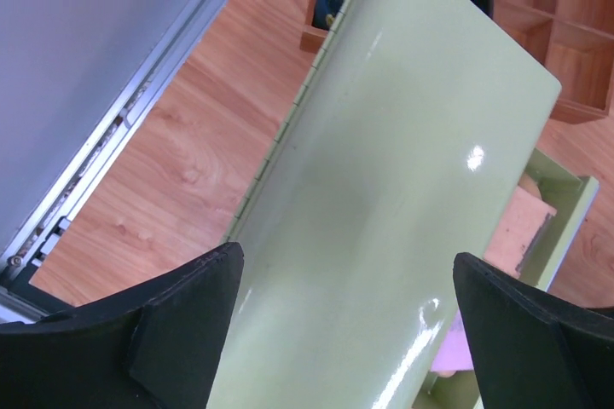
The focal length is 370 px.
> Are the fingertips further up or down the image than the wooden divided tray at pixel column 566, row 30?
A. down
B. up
A. down
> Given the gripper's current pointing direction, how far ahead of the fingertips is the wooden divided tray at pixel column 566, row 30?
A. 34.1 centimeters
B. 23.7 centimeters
A. 34.1 centimeters
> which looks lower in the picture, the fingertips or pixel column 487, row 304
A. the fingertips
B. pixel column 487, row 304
B. pixel column 487, row 304
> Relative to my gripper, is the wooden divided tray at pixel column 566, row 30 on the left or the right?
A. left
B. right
B. right
